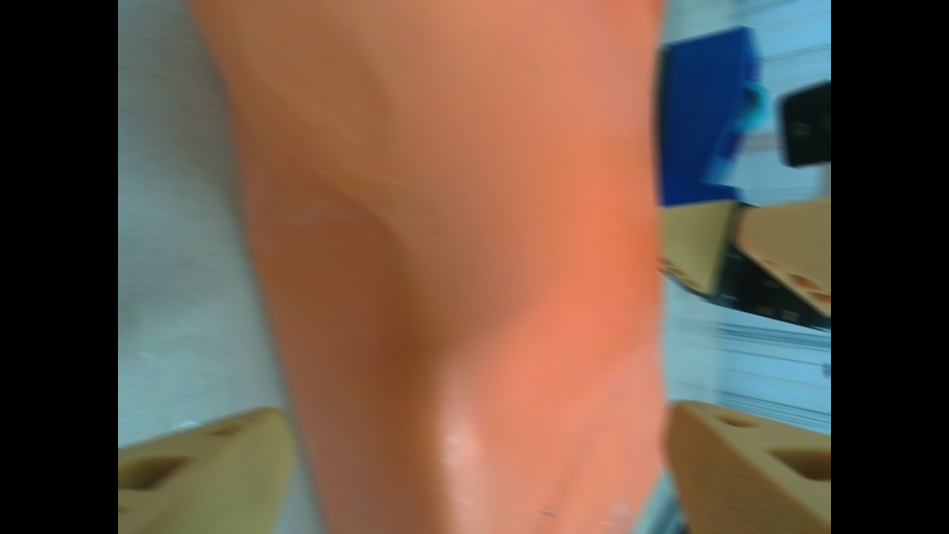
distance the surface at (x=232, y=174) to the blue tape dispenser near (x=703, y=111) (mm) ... 369
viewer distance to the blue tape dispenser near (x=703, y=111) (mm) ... 361
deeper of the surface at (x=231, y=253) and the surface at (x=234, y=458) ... surface at (x=231, y=253)
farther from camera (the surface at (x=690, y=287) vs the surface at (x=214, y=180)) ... surface at (x=690, y=287)
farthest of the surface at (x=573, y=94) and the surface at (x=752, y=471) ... surface at (x=573, y=94)
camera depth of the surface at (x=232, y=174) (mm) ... 126
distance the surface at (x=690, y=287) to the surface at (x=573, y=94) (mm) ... 181
